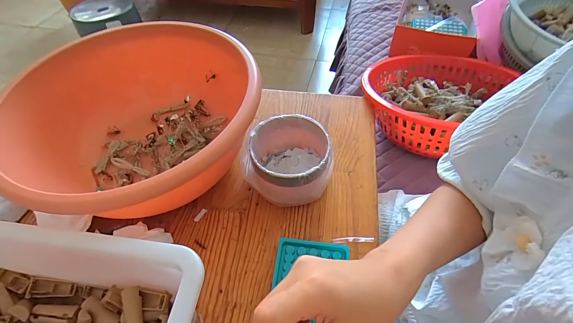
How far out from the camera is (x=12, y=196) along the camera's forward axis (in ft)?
1.027

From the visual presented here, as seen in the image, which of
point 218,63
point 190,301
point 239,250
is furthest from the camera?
point 218,63

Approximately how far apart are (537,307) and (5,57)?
2.240 meters

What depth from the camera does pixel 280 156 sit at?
1.616ft

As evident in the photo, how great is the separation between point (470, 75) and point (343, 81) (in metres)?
0.305

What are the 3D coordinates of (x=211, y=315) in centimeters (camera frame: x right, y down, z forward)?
(-9.2, 18.9, 36.8)

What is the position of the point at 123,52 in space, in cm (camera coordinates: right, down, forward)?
(-26.5, -17.8, 48.5)

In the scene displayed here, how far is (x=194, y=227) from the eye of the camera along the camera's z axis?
439mm

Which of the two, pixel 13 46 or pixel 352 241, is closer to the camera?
pixel 352 241

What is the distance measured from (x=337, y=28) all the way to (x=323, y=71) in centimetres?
37.0

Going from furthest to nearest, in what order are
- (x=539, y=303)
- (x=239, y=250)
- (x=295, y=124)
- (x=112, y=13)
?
(x=112, y=13)
(x=295, y=124)
(x=239, y=250)
(x=539, y=303)

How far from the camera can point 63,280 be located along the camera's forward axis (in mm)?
369

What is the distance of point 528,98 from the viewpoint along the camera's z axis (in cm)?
22.9

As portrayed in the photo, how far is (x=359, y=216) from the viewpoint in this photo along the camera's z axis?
1.448 ft

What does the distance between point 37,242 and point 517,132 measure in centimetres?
45.4

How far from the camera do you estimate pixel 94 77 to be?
0.485m

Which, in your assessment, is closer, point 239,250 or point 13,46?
point 239,250

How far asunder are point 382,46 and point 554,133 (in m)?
0.705

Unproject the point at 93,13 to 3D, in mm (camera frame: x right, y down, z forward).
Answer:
(-867, -664, 1337)

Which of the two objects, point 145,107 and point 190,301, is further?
point 145,107

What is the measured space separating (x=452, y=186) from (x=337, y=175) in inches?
7.63

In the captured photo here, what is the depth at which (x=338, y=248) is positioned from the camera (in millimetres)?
403

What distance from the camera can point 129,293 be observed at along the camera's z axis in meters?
0.330
